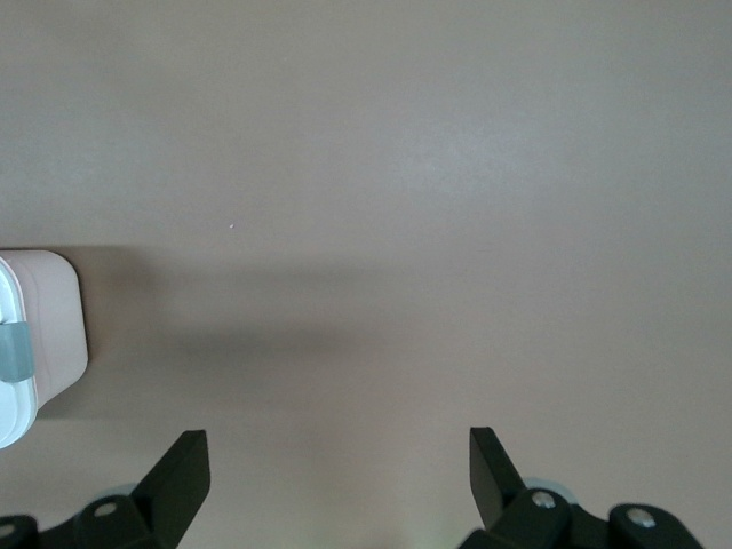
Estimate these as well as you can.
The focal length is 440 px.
Determine whether the spot at pixel (68, 415) is positioned at a distance of less than 10 inches from the camera. -> No.
Range to the spot at pixel (327, 201), in inches? -> ~22.9 inches.
Distance of the spot at pixel (55, 98) from the lens, in inches? -> ~22.7 inches.
I need to know: is the spot at pixel (316, 413) over 20 inches from the camera? -> Yes.
